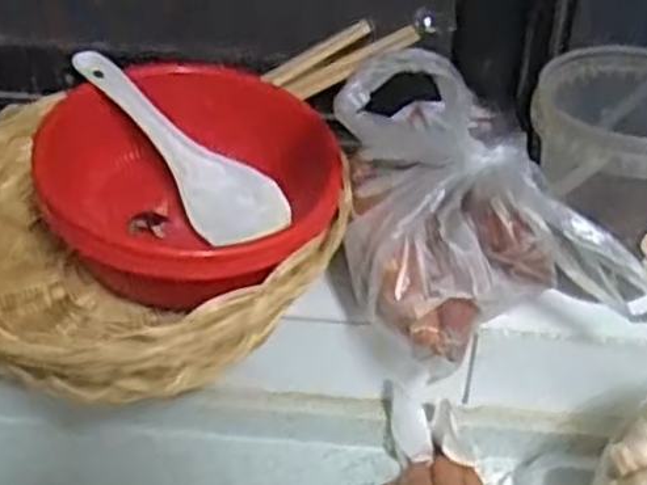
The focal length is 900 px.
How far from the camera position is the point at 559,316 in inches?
22.90

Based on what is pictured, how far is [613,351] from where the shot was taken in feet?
1.894

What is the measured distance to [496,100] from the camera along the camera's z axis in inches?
26.40

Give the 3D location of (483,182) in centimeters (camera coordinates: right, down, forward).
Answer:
(9.3, -3.5, 51.6)

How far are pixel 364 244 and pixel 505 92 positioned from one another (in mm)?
200

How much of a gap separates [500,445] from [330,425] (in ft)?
0.388

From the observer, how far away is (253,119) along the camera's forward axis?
1.941ft

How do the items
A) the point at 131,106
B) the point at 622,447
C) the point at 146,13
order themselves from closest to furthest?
the point at 622,447 < the point at 131,106 < the point at 146,13

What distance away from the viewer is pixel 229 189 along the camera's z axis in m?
0.582

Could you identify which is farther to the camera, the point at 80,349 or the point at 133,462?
the point at 133,462

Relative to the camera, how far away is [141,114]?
571 mm

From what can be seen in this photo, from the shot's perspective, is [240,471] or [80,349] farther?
[240,471]

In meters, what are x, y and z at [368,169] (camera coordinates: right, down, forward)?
(0.029, -0.048, 0.586)

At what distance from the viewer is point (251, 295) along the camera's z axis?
1.580 feet

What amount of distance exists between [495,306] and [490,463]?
0.451 feet

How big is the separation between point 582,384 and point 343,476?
0.172m

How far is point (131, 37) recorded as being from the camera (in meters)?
0.701

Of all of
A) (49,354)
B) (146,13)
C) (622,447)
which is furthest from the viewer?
(146,13)

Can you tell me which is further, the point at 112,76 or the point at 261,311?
the point at 112,76

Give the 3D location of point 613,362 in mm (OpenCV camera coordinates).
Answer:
(189, 78, 581)

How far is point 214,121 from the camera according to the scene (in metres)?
0.592

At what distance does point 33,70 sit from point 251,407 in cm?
31.9

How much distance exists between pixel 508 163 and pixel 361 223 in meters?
0.097
